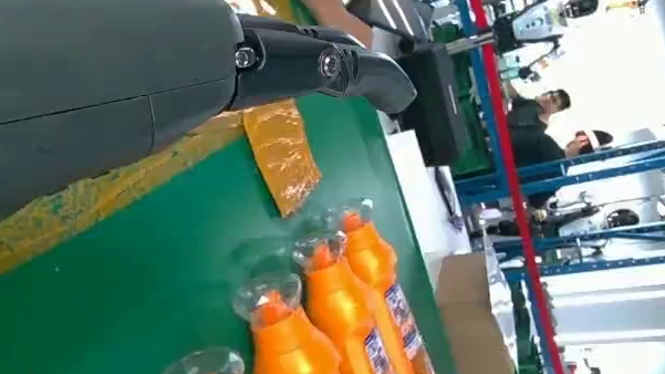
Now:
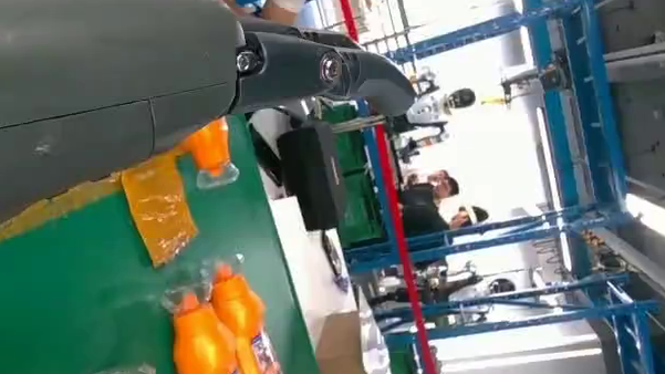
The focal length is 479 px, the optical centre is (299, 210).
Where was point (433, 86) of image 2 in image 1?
out of view
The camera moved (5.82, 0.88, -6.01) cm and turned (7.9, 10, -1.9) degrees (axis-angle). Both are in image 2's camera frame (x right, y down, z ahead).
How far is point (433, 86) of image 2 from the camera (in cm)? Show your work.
Same point in image 1: out of view, so can't triangulate
Depth ≈ 262.0 cm
